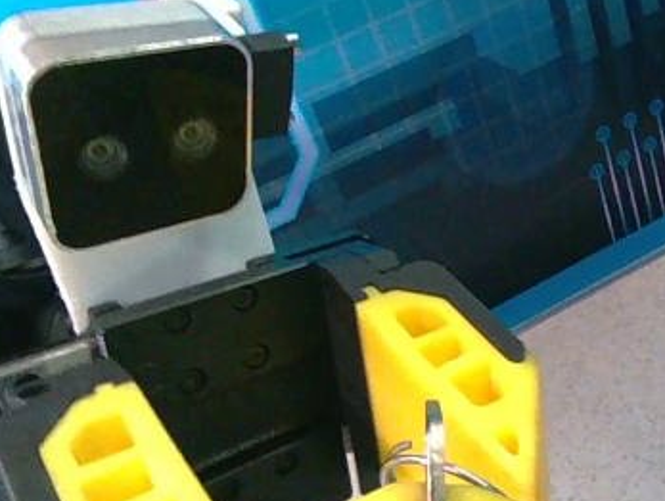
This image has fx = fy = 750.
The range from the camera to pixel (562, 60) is 76.3 cm.
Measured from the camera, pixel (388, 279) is 17.4 cm away.
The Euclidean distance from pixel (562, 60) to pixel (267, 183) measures 33.2 cm.
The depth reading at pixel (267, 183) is 73.0 cm.
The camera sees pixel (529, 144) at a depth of 78.8 cm.
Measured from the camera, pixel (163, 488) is 12.1 cm away.
